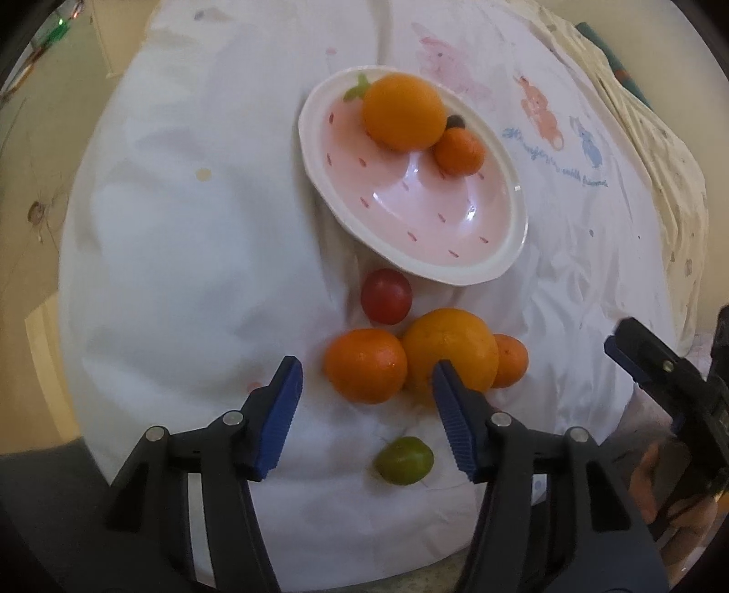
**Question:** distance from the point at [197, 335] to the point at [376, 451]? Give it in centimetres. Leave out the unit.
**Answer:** 12.1

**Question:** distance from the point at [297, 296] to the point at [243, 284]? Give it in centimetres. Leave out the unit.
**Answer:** 3.0

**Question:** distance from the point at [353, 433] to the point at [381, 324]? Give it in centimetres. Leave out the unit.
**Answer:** 6.8

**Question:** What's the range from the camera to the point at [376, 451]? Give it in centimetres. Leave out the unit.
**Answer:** 15.0

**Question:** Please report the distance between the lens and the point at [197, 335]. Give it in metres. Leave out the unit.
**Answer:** 0.122

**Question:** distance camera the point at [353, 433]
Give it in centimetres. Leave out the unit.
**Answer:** 14.8

